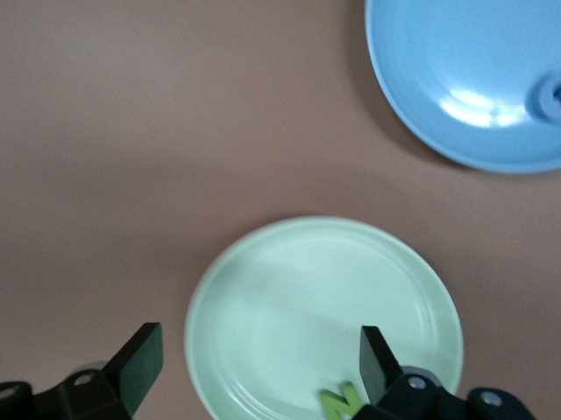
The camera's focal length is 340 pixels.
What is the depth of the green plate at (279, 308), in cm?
24.2
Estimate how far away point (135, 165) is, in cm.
26.2
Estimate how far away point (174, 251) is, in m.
0.269
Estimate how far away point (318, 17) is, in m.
0.237
